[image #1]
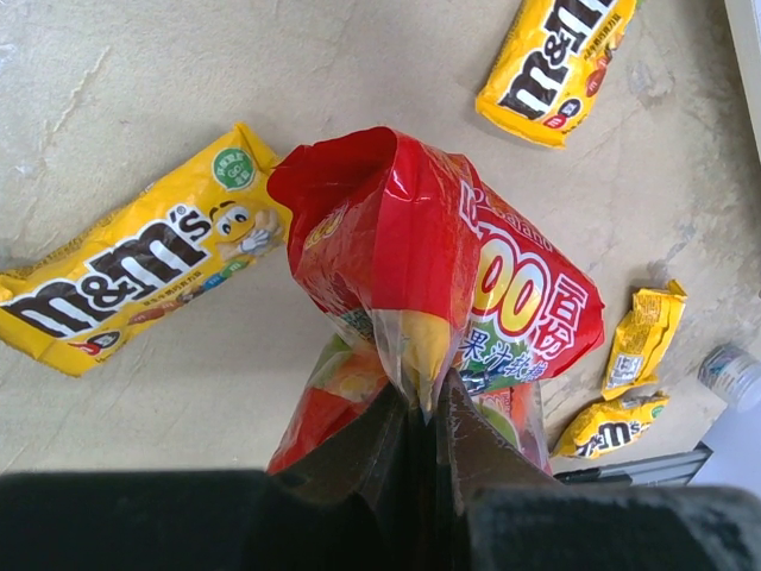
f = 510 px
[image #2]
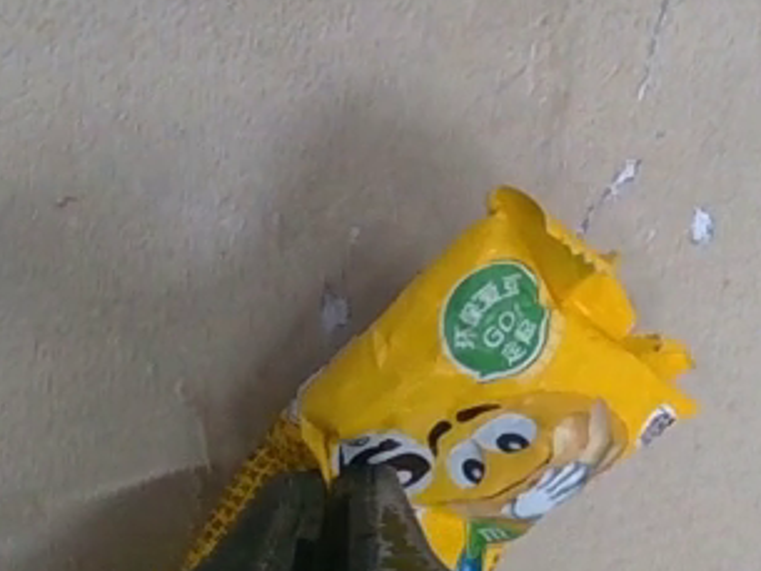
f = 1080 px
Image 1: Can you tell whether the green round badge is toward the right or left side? left
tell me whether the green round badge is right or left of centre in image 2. right
